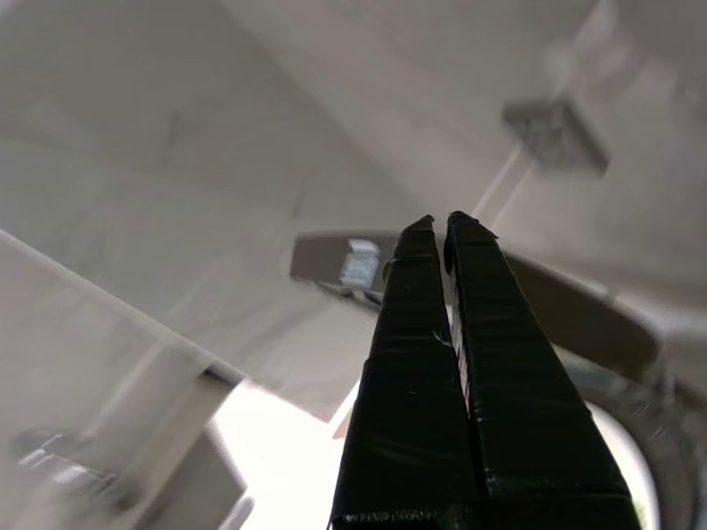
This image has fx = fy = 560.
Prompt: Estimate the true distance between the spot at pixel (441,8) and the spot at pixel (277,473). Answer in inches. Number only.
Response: 34

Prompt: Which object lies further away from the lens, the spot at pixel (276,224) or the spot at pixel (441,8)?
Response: spot at pixel (276,224)

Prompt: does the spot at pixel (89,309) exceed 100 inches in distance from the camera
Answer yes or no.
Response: No

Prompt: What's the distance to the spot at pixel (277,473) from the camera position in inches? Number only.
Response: 42

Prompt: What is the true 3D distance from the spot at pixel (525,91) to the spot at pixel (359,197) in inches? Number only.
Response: 18

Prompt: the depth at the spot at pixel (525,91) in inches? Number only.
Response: 20

